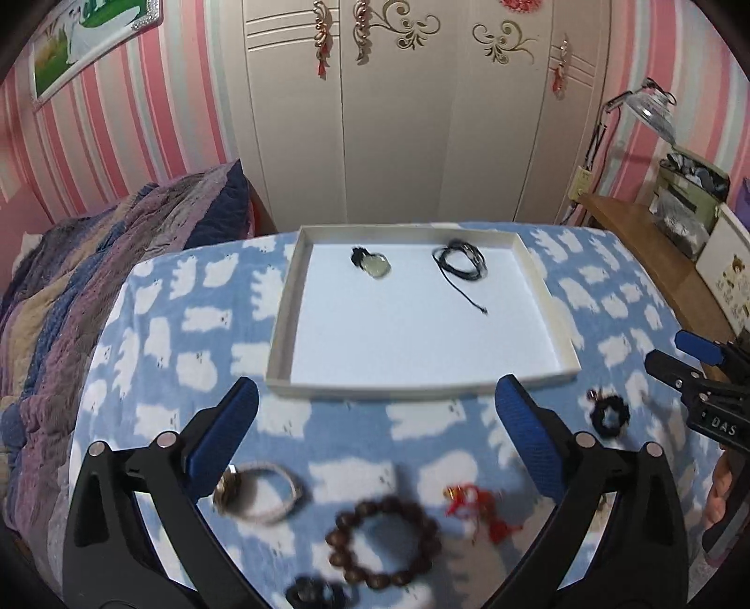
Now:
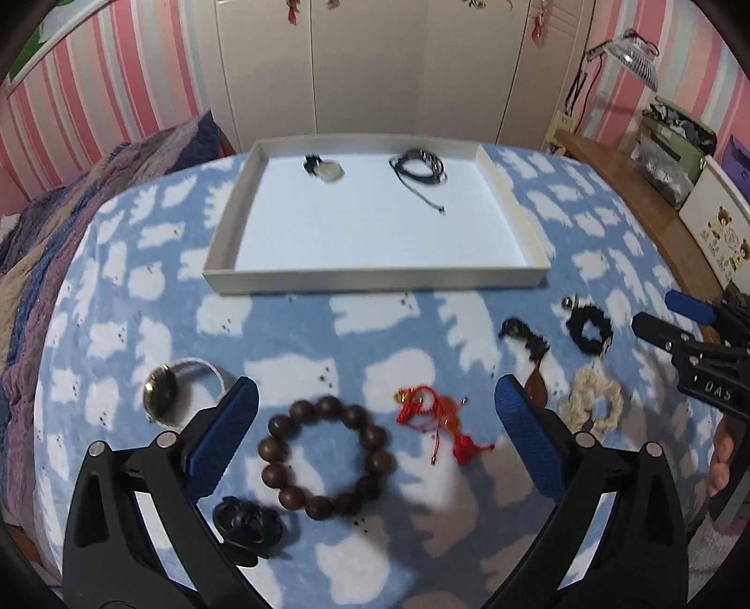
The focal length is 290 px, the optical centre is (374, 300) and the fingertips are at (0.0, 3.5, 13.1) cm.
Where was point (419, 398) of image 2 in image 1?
[464, 494]
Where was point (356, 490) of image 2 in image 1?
[410, 566]
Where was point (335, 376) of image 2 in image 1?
[393, 477]
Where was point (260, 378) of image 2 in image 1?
[324, 477]
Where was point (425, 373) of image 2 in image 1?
[469, 471]
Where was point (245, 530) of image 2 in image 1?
[316, 603]
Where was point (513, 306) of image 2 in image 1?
[545, 402]
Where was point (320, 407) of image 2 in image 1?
[382, 506]
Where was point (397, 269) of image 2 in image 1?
[448, 385]
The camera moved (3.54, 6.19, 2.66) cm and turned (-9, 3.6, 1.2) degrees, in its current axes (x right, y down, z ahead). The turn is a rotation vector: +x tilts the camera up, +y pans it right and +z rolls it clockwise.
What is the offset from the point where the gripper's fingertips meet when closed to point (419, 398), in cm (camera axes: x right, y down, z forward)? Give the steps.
In image 1: (464, 494)
Lens distortion: too large to triangulate
Estimated depth ≈ 21.4 cm
Right of the camera ≈ 3.5 cm
Down from the camera ≈ 7.6 cm
From the fingertips = (right, down, depth) - fingertips = (3.5, 7.6, 21.4) - (0.0, 3.5, 13.1) = (3.5, 4.1, 8.3) cm
Between the fingers? no
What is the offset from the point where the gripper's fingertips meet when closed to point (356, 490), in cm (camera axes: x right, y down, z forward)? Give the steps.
In image 1: (410, 566)
Lens distortion: too large to triangulate
Estimated depth ≈ 16.9 cm
Right of the camera ≈ -1.2 cm
Down from the camera ≈ 13.1 cm
From the fingertips = (right, down, depth) - fingertips = (-1.2, 13.1, 16.9) - (0.0, 3.5, 13.1) = (-1.2, 9.6, 3.8) cm
Between the fingers? no
